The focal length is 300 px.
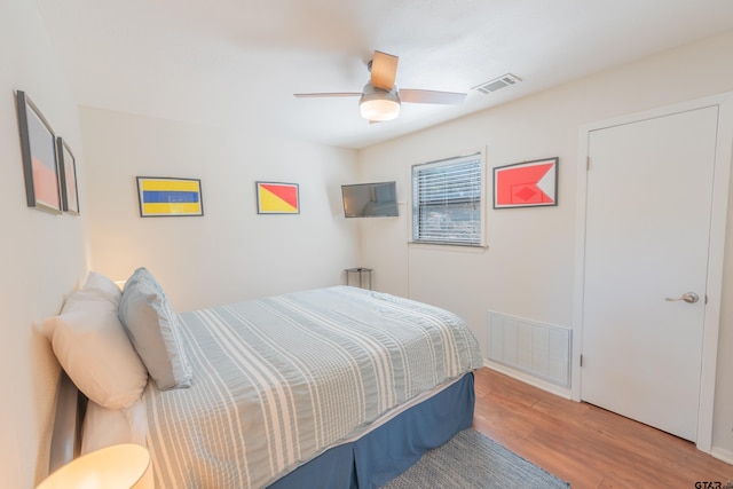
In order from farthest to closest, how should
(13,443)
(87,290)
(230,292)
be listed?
(230,292) → (87,290) → (13,443)

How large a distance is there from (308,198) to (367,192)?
778mm

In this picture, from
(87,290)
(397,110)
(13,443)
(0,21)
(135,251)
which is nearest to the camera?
(13,443)

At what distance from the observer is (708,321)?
6.04ft

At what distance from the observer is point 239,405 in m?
1.23

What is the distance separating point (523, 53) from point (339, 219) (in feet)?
9.49

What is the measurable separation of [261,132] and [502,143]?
261 centimetres

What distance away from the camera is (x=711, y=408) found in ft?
6.03

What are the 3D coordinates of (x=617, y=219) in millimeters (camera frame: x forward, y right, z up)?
(2166, 1805, 181)

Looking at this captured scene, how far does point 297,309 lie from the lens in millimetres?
2453

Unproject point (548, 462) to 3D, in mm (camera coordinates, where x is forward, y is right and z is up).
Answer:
(1825, 1098, -1316)

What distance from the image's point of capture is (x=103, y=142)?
2.68 m

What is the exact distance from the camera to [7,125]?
34.4 inches

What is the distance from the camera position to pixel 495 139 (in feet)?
9.34

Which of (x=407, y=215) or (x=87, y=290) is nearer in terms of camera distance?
(x=87, y=290)

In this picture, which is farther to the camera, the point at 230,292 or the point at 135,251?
the point at 230,292

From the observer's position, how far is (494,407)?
93.7 inches

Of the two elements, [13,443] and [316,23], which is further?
[316,23]

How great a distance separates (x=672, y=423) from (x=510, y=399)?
98 cm

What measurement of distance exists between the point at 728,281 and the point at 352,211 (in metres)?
3.35

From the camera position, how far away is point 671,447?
1904mm

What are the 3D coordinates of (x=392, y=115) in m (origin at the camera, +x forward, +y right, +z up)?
(2.01, 0.17, 0.86)

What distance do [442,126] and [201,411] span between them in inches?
127
